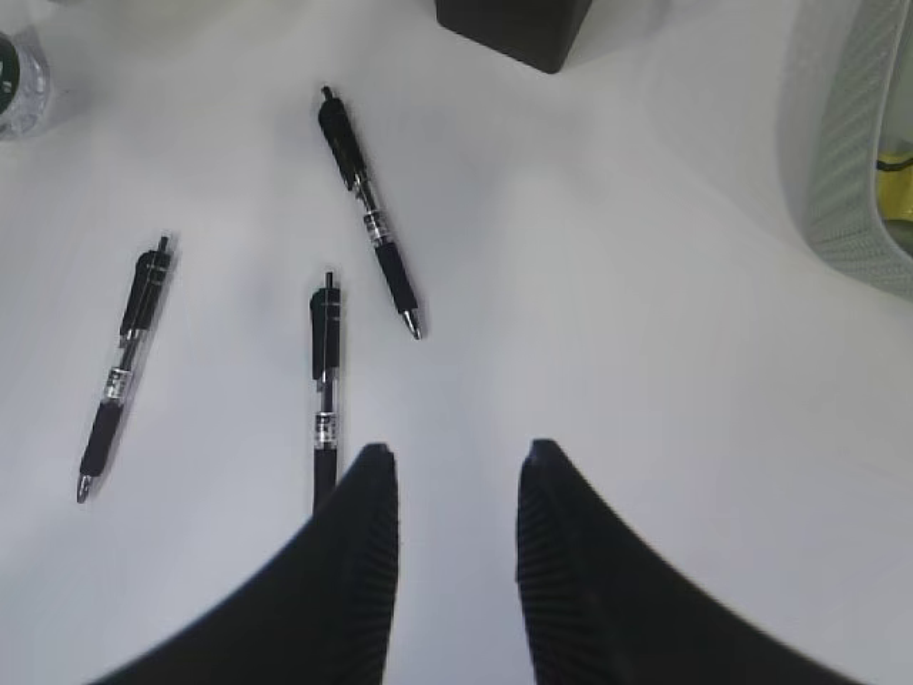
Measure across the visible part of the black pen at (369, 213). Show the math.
Real size ≈ 14.9 cm
Edge pixels: (322, 91), (417, 339)
Apparent size = √((417 − 322)² + (339 − 91)²) = 266 px
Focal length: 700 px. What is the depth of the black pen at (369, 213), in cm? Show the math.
Depth = focal length × real size ÷ apparent size = 700 × 14.9 ÷ 266 = 39.2 cm
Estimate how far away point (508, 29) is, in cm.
35.8
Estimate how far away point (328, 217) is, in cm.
38.6
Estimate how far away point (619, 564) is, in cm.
8.0
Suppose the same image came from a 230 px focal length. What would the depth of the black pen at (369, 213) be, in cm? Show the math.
Depth = focal length × real size ÷ apparent size = 230 × 14.9 ÷ 266 = 12.9 cm
